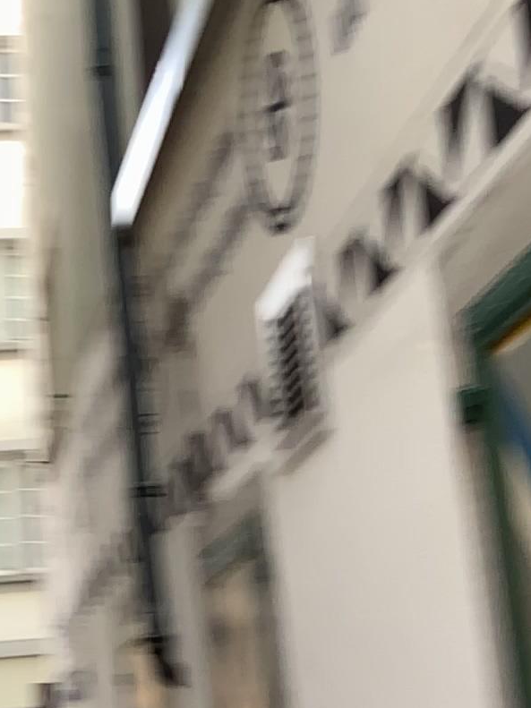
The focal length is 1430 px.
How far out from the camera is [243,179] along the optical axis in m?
4.78

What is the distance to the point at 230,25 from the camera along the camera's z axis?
482 cm

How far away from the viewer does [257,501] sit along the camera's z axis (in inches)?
189

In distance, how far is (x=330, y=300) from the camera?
390 centimetres

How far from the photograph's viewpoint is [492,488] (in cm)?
283

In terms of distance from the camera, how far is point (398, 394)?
3.34m
